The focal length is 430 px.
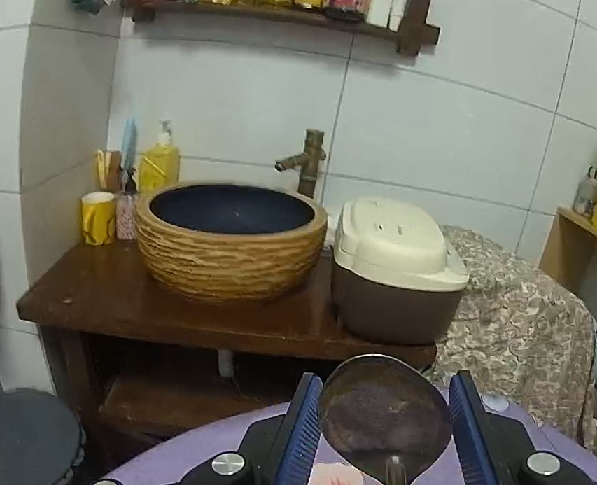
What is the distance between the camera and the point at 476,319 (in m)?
0.749

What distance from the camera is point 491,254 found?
906 millimetres

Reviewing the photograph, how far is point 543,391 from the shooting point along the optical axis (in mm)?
737

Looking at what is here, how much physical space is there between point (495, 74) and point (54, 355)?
1.254 metres

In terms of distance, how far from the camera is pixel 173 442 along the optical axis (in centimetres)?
44.4

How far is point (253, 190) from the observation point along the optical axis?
3.227 feet

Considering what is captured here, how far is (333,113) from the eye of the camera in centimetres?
102.5

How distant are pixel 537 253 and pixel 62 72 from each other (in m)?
1.336

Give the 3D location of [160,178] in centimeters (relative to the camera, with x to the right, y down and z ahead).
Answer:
(-33.7, -15.4, 99.7)

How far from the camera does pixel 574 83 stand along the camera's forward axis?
3.171 feet

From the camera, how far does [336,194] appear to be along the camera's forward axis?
1.098m

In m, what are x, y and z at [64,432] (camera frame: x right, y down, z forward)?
(-0.490, 0.357, 0.707)

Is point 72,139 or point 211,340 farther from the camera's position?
point 72,139

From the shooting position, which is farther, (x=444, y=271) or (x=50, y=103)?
(x=50, y=103)

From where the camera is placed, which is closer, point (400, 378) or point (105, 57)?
point (400, 378)

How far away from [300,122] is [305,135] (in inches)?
1.42

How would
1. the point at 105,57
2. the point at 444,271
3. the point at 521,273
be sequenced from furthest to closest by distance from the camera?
1. the point at 105,57
2. the point at 521,273
3. the point at 444,271

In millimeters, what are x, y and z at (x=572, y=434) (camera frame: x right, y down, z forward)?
(632, 458, 789)

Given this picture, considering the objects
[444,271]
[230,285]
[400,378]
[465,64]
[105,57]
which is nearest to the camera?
[400,378]

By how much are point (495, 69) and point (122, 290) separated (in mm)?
1016

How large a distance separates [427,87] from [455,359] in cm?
66.9

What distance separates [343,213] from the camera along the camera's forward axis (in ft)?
2.510

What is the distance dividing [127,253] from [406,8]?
85.3 cm
